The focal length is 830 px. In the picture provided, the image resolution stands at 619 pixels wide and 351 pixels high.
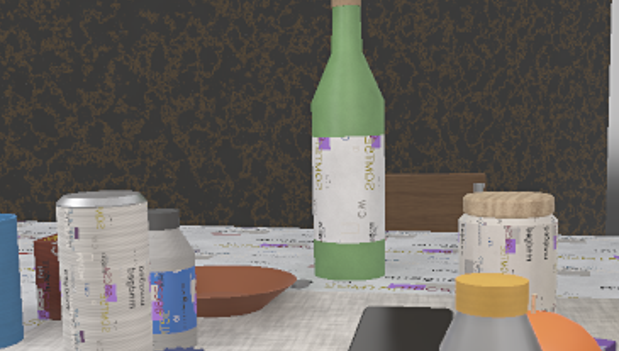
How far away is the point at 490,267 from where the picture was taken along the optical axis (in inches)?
26.79

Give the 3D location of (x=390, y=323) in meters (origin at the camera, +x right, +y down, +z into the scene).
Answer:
(0.064, 0.118, 0.670)

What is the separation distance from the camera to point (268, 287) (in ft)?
2.597

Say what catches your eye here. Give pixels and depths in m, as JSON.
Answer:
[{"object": "can", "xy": [107, 290], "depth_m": 0.454}, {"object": "plate", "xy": [238, 284], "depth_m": 0.815}]

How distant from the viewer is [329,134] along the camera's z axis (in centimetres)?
86.8

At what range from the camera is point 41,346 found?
630 mm

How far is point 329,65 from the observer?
0.883m

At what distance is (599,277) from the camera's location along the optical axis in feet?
2.900

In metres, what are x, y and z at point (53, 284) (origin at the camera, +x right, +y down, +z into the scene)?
(-0.226, 0.096, 0.710)

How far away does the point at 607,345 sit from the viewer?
1.778ft

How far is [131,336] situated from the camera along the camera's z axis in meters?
0.463
